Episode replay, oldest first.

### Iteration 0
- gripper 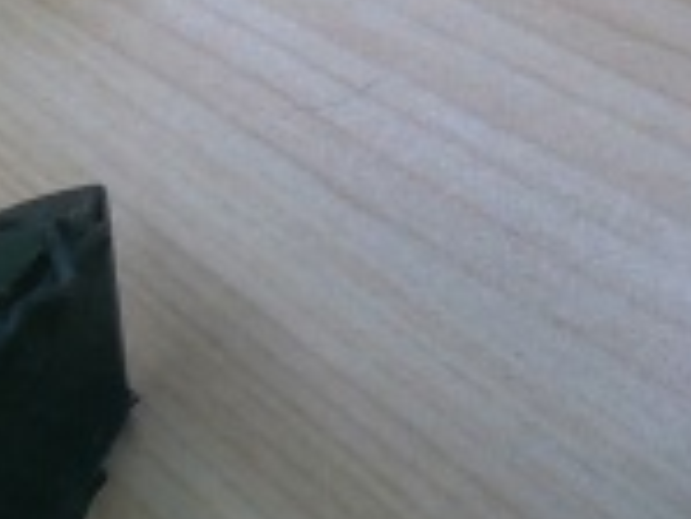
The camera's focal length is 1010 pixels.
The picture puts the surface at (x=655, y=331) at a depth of 10.6 cm.

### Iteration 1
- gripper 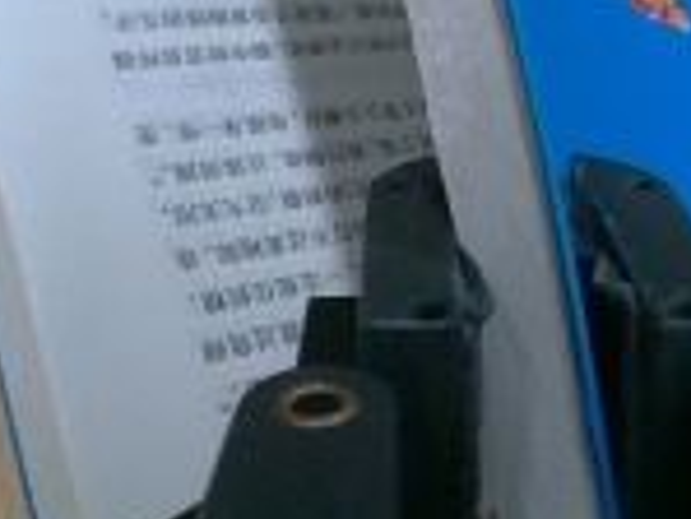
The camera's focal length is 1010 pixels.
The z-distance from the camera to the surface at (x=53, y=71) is 16.2 cm.
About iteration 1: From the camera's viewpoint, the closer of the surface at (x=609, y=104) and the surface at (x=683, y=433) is the surface at (x=683, y=433).
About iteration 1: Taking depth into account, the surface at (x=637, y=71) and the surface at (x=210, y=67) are 7.4 cm apart.
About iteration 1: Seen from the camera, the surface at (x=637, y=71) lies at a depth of 17.1 cm.
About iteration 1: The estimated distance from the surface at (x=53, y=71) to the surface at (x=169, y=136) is 2.1 cm.
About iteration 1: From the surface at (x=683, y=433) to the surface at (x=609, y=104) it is 9.7 cm.
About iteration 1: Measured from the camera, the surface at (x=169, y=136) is 16.4 cm away.
